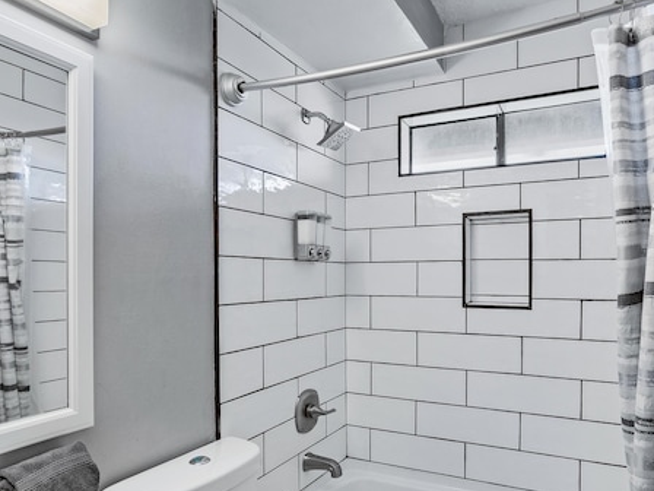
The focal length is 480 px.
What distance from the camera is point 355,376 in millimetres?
2336

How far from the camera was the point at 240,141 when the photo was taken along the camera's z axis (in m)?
1.74

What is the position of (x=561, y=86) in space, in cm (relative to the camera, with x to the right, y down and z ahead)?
(97, -65, 195)

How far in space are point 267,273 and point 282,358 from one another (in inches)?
13.7

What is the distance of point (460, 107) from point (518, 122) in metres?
0.27

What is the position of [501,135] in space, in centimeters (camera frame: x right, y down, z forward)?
(78, -49, 213)

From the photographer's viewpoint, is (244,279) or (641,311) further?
(244,279)

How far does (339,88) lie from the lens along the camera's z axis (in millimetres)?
2389

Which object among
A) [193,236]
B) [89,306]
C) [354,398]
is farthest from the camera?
[354,398]

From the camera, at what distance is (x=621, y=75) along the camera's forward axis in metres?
1.07

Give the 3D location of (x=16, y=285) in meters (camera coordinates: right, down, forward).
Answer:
(-0.68, 0.09, 1.11)

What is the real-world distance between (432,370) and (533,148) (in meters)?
1.09

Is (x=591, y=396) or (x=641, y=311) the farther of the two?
(x=591, y=396)

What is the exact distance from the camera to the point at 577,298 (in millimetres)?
1868

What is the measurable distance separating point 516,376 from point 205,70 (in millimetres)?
1678

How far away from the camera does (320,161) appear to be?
2.21 m

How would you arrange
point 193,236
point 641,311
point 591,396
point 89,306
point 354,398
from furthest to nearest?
point 354,398 → point 591,396 → point 193,236 → point 89,306 → point 641,311

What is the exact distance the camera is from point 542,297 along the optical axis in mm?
1941

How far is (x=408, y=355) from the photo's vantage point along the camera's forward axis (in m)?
2.21

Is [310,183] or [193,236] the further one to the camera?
[310,183]

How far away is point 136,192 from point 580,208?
63.8 inches

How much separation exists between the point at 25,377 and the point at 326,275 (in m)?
1.31

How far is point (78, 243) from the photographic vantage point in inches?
46.9
